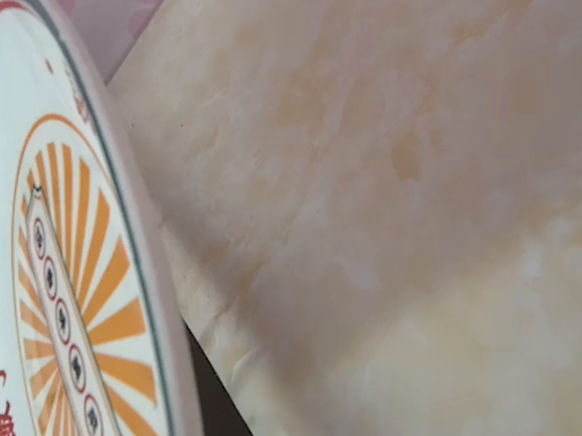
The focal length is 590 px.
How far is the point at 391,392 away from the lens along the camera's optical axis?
249mm

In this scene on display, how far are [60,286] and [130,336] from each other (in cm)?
3.8

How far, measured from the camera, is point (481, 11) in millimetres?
251

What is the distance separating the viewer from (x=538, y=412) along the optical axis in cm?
21.2

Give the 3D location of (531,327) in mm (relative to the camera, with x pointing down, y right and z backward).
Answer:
(33, 78, -218)

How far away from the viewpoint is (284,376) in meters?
0.291

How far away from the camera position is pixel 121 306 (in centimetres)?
11.6

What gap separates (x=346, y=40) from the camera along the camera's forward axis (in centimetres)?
29.9

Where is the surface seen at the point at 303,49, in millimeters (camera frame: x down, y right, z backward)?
(-86, 4, -322)

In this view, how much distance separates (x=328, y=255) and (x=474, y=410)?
0.089 m

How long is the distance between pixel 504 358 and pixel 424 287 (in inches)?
1.51

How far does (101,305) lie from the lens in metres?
0.124

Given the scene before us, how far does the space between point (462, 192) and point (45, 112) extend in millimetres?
168

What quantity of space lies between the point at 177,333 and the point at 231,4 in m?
0.334

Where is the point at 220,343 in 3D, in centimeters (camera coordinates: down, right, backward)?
(6.4, -4.2, -33.2)

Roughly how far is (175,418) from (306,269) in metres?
0.219

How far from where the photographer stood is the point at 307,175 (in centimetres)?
30.4

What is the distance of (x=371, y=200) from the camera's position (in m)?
0.274

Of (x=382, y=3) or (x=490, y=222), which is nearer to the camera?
(x=490, y=222)
